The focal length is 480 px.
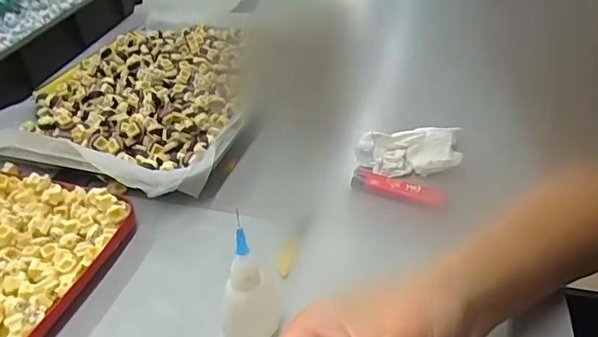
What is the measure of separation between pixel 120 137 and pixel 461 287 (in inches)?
13.52

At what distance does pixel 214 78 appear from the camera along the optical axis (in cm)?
52.8

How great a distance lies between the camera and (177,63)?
58.7cm

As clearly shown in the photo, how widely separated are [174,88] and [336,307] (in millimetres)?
365

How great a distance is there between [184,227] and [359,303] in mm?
201

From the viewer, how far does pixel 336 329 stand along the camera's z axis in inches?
8.62

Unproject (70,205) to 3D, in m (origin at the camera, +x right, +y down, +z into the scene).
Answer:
(-0.186, 0.030, 0.386)

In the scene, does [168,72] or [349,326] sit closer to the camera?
[349,326]

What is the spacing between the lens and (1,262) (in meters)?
0.340

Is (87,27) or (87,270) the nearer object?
(87,270)

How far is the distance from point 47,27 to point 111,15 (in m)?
0.135

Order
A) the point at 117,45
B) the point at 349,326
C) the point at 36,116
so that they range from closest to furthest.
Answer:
the point at 349,326
the point at 36,116
the point at 117,45

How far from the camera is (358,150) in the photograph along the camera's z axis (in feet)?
1.448

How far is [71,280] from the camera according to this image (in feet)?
1.062

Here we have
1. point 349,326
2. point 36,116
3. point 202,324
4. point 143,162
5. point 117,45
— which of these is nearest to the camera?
point 349,326

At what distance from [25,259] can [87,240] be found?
43 mm

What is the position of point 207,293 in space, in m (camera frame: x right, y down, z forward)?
(-0.064, 0.087, 0.333)

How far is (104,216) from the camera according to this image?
1.219 feet

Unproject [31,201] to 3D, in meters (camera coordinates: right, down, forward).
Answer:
(-0.218, 0.027, 0.385)

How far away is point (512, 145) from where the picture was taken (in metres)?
0.844

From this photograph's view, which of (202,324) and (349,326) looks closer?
(349,326)

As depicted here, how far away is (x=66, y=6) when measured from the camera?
65.7cm

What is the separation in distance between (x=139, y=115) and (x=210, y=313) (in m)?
0.237
